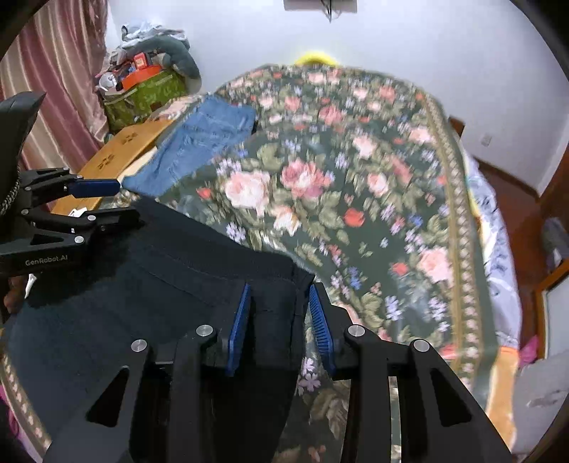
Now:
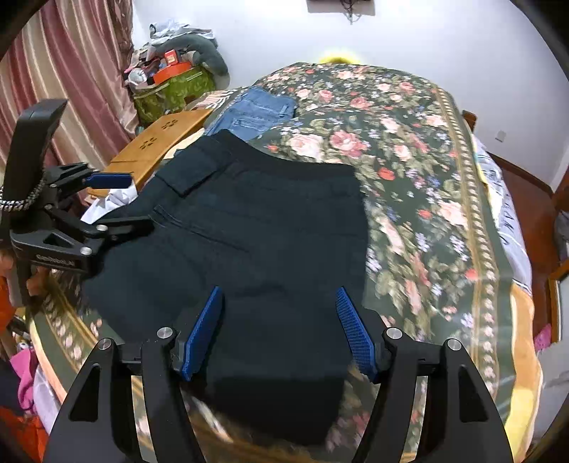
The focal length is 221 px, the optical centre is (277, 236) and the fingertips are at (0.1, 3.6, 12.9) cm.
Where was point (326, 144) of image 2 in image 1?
[275, 183]
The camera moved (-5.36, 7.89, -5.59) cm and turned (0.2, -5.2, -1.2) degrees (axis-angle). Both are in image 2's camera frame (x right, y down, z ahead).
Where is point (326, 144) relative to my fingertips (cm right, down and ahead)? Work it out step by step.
In image 1: (275, 183)
Lens distortion: too large to triangulate
Depth ≈ 31.0 cm
Right of the camera ≈ 7.5 cm
Down from the camera ≈ -14.0 cm
From the fingertips = (right, down, depth) - fingertips = (7.5, -14.0, 31.0) - (0.1, 3.6, 12.9) = (7.4, -17.6, 18.1) cm
Between the fingers? no
